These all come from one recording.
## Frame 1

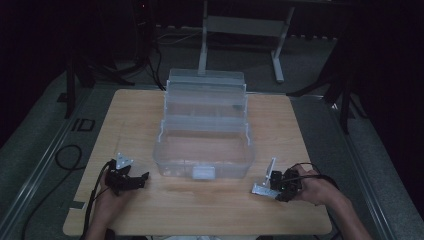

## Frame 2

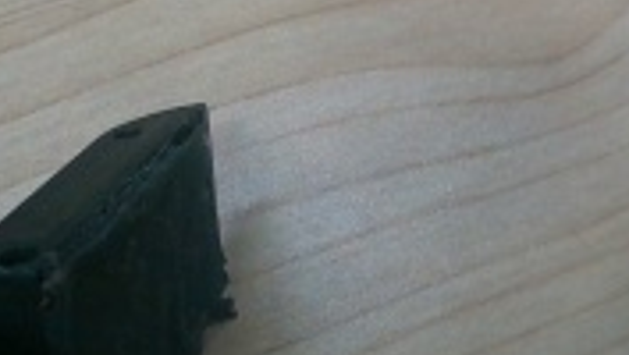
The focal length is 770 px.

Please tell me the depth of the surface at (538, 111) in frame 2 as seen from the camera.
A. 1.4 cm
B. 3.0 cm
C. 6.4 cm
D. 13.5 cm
D
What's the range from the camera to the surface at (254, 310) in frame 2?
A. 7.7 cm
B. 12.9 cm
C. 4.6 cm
B
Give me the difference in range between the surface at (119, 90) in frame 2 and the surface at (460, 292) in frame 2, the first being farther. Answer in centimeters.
2.0 cm.
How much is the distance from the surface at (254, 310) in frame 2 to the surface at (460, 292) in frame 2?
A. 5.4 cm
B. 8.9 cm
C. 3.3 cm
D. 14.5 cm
C
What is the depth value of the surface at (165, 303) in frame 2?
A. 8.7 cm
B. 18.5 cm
A
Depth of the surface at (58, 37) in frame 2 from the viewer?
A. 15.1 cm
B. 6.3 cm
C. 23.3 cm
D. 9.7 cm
A
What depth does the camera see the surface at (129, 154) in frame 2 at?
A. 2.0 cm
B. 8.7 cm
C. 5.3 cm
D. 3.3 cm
B
